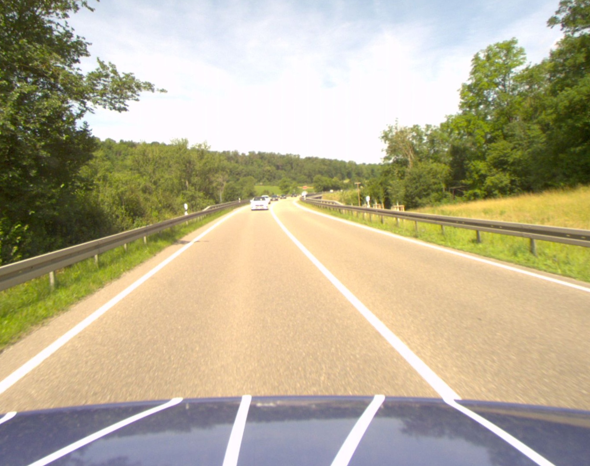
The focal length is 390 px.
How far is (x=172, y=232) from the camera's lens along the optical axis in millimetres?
15834

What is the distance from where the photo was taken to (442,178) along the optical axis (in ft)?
223

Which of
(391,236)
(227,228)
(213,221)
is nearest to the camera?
(391,236)

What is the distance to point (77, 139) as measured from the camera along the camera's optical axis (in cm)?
1076

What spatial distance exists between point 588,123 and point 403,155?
38.4 m

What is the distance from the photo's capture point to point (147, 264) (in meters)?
9.80

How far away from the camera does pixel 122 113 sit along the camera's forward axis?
10817 millimetres

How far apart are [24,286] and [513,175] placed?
55.6 m

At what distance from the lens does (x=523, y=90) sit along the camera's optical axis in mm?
63713

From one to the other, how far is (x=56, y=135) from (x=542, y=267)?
37.3 ft

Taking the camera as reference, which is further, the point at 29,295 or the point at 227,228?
the point at 227,228

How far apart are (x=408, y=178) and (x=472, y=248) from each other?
194 feet

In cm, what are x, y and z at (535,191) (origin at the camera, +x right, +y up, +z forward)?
(2964, 548, 5328)

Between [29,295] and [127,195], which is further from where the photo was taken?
[127,195]

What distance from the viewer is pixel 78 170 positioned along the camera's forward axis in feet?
38.9

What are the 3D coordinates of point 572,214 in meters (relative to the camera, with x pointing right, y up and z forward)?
(17.58, 1.31, 27.81)

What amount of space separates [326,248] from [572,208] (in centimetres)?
2504

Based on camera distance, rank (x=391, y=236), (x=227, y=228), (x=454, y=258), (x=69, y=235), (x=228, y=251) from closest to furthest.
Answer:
(x=454, y=258)
(x=228, y=251)
(x=69, y=235)
(x=391, y=236)
(x=227, y=228)

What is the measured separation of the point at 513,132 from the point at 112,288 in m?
59.5

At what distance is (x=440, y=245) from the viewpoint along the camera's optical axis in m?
12.4

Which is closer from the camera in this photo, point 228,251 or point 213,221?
point 228,251

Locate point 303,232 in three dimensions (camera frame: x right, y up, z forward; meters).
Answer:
(0.26, 0.08, 18.04)

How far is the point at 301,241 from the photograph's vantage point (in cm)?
1441
